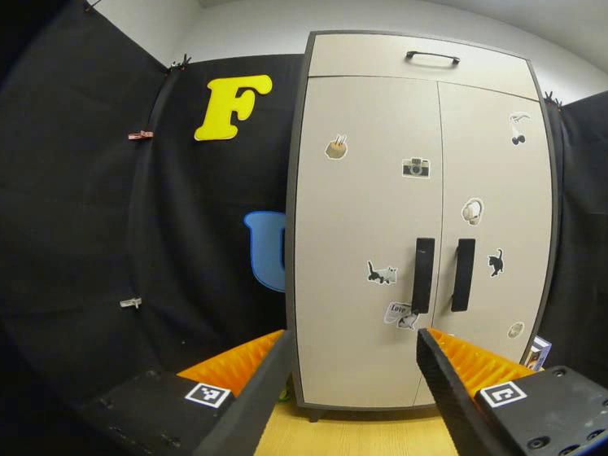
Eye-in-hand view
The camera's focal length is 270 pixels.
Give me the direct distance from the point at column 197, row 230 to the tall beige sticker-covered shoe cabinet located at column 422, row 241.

787 millimetres

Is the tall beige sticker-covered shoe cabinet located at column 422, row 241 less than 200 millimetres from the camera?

No

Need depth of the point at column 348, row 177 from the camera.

430 millimetres

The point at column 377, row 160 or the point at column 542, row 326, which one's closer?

The point at column 377, row 160

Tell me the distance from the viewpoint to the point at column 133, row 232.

858 millimetres

